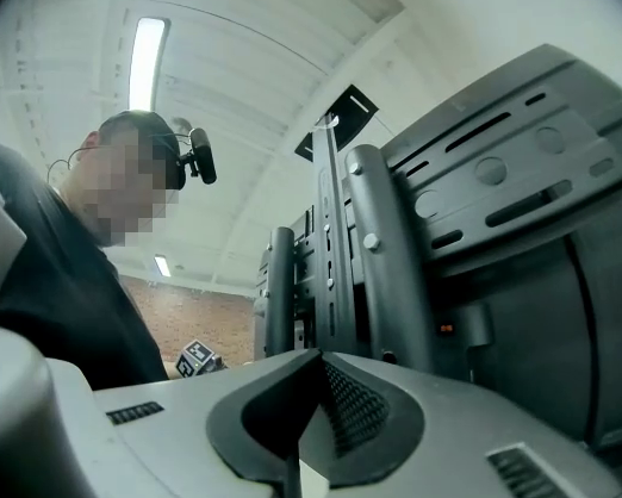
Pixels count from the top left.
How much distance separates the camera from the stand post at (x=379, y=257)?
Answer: I'd say 13.8 cm.
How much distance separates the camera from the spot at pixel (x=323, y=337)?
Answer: I'd say 22.0 cm.
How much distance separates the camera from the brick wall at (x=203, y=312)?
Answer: I'd say 376.8 cm.
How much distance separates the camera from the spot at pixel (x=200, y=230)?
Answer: I'd say 265.3 cm.
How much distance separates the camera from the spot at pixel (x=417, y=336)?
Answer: I'd say 11.3 cm.
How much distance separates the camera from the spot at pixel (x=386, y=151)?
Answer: I'd say 35.5 cm.
